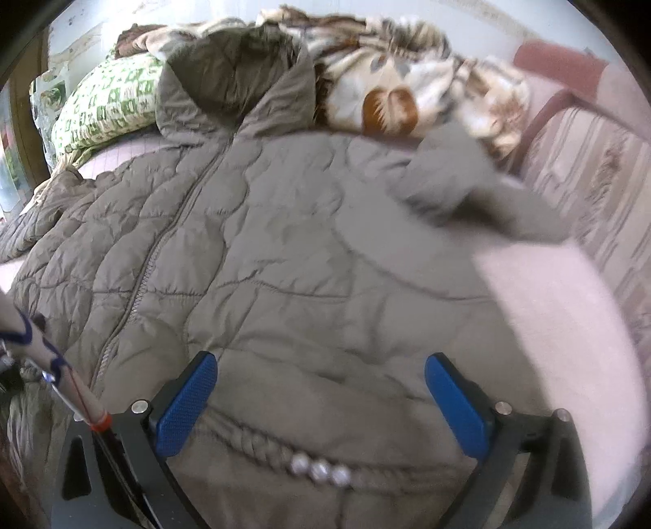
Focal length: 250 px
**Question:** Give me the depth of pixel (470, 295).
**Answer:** About 14.9 cm.

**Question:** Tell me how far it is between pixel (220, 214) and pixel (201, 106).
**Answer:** About 30.2 cm.

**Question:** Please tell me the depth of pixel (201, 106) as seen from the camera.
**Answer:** About 32.5 cm.

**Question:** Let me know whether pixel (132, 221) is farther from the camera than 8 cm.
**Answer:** Yep.

